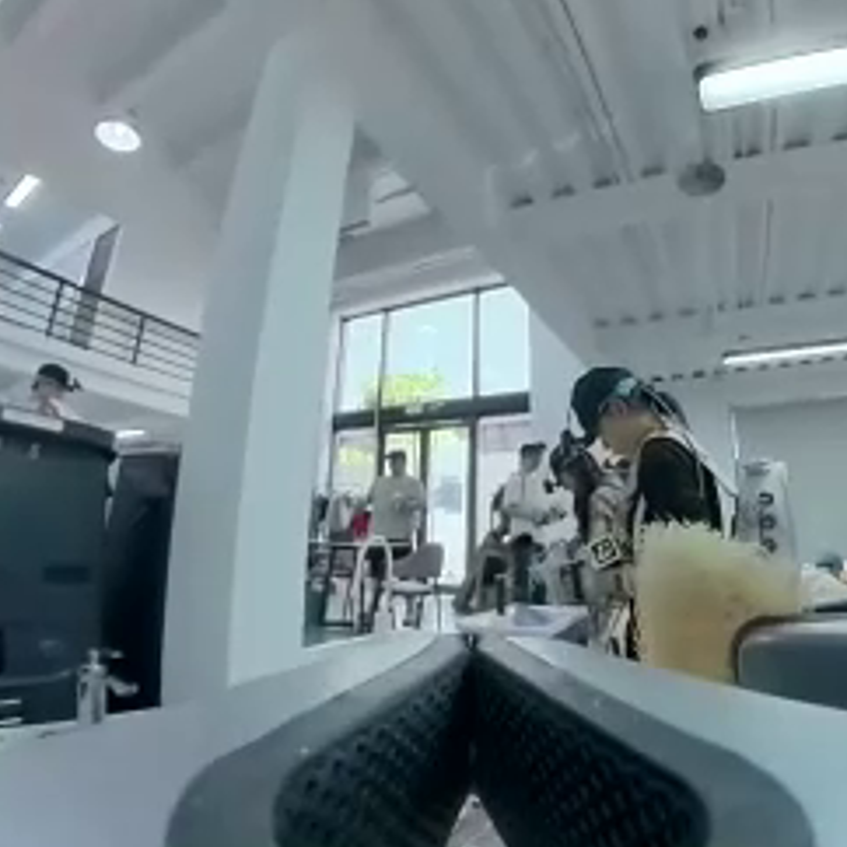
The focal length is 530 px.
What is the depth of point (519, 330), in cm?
457.7
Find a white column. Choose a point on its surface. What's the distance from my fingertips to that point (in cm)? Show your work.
Where the fingertips would meet: pixel (495, 630), depth ≈ 11.0 cm
White column: pixel (260, 404), depth ≈ 119.5 cm
Ahead = object depth − fingertip depth = 119.5 − 11.0 = 108.5 cm
Right of the fingertips ≈ -47.5 cm
Down from the fingertips ≈ -1.5 cm
Straight-line distance = √(ahead² + right² + down²) = √(108.5² + (-47.5)² + (-1.5)²) = 118.5 cm
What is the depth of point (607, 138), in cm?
258.4
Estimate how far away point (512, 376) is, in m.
4.489
